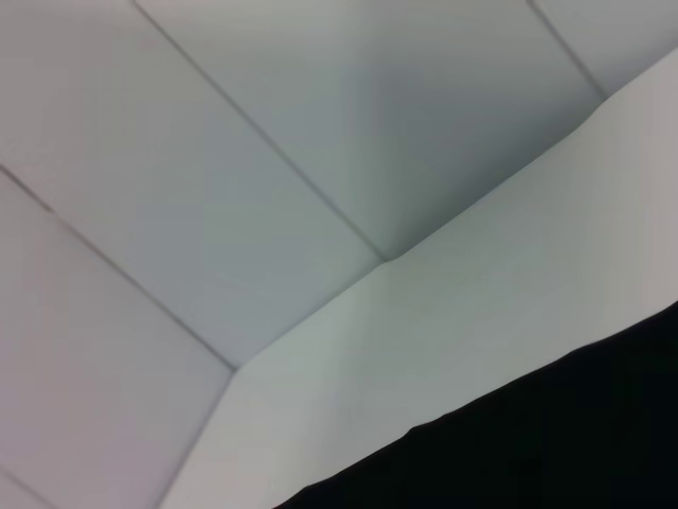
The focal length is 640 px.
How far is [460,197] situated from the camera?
0.932m

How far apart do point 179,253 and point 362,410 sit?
526 millimetres

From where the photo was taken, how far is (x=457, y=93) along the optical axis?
849 millimetres

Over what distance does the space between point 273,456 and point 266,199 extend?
1.296 feet

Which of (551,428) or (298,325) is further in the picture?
(298,325)

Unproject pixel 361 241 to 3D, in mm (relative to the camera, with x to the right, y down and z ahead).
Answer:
(26, -24, 1010)

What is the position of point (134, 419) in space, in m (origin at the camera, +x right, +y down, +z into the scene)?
(-0.337, 0.260, 1.032)

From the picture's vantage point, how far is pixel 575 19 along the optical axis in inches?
30.30

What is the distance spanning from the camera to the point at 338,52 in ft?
2.802

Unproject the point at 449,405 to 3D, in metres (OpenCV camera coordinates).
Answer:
(0.095, 0.136, 0.585)

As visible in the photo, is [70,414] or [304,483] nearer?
[304,483]

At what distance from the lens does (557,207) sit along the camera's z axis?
27.93 inches

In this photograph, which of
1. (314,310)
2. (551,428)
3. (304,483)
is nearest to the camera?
(551,428)

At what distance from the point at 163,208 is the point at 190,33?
298 millimetres

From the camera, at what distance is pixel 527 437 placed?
0.472m

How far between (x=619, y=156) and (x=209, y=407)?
0.798m

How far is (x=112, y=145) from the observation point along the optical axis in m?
1.011

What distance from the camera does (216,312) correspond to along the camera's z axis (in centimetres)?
115.7

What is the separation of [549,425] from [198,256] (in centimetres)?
75.5

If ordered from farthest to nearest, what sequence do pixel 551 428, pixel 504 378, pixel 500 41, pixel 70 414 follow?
pixel 70 414 > pixel 500 41 > pixel 504 378 > pixel 551 428

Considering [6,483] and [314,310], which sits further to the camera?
[314,310]

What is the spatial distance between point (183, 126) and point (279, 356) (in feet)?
1.336

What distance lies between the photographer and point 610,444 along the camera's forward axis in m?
0.409
